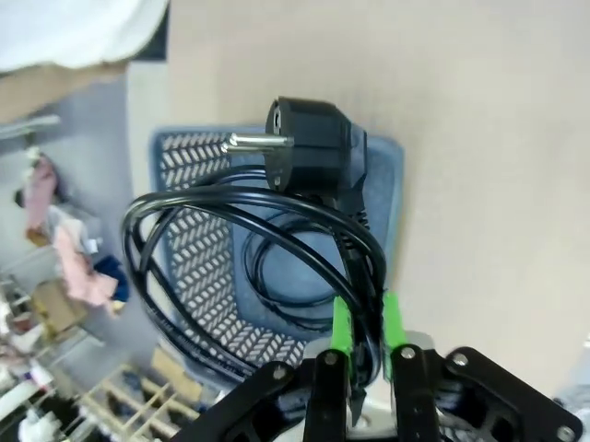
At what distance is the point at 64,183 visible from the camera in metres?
2.14

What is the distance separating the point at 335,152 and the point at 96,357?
156.21 inches

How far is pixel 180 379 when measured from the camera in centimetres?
234.8

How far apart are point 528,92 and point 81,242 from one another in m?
2.42

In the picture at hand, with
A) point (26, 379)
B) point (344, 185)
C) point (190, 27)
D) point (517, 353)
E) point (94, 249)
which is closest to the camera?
point (344, 185)

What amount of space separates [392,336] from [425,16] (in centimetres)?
29.7

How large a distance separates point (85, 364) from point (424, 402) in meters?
4.53

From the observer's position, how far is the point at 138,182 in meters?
1.77

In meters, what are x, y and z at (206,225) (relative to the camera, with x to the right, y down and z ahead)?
(-0.105, -0.002, 0.380)

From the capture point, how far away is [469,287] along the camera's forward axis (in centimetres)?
33.4

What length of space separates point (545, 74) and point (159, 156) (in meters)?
0.38

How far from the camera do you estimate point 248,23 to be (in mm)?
330

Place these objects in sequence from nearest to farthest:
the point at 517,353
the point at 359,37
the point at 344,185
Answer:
the point at 344,185
the point at 359,37
the point at 517,353

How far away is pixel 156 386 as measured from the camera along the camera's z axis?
252.7cm

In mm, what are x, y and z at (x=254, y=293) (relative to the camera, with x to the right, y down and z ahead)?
(-55, 88, 434)

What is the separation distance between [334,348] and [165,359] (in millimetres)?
2637

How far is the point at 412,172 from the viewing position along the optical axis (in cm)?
32.1

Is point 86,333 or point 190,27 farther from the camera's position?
point 86,333

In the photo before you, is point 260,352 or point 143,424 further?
point 143,424

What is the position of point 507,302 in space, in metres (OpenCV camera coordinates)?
(0.239, 0.086, 0.320)

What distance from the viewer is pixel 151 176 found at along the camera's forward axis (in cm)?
29.4

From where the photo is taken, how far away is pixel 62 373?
3.43 metres

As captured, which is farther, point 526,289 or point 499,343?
point 499,343
